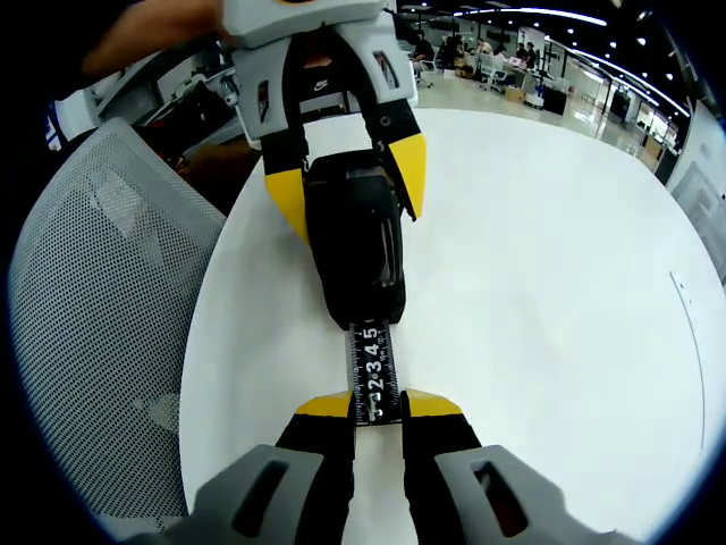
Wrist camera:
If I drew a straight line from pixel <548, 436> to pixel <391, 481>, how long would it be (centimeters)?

~9.9 centimeters

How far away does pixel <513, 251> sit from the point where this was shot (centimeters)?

~17.4 centimeters

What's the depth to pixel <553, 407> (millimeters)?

~105 millimeters

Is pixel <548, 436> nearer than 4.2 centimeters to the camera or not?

no

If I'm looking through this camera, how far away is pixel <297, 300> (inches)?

~6.5 inches

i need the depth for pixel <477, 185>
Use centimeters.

~22.5 centimeters

